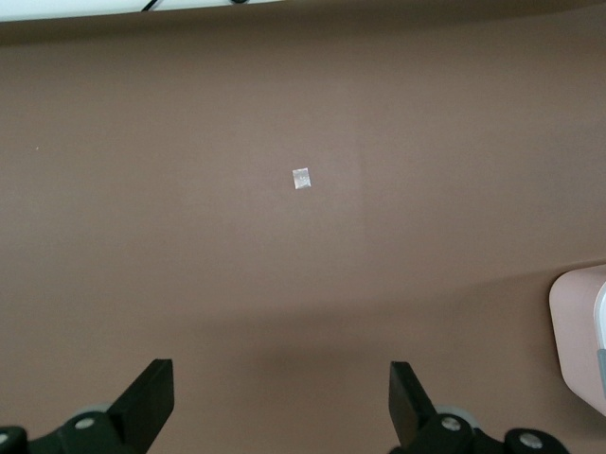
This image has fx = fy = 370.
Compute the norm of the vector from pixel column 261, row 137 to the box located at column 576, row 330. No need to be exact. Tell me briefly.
Best guess: 488 millimeters.
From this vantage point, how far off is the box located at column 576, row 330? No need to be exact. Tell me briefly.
About 468 millimeters from the camera.
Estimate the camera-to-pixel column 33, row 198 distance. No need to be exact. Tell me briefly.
The depth is 529 millimeters.
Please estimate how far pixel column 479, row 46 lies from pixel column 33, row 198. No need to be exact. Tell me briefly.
It comes to 673 millimeters.
